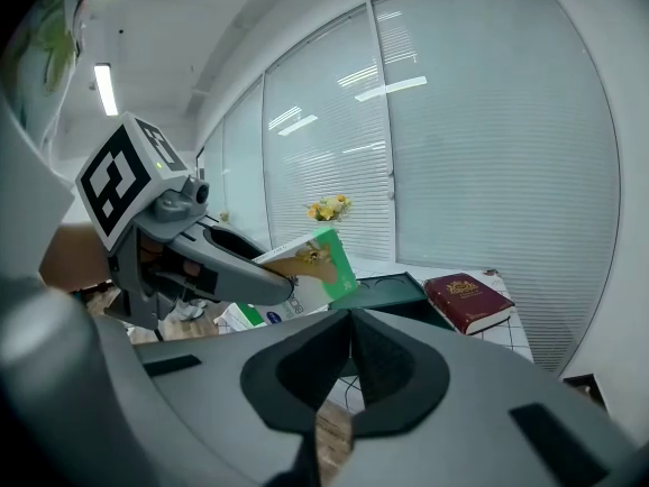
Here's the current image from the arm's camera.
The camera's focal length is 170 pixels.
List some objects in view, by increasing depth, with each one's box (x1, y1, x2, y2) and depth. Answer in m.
dark red book: [424, 273, 514, 334], 0.349 m
dark green tray: [329, 273, 453, 330], 0.411 m
yellow flower bouquet: [307, 194, 353, 222], 0.708 m

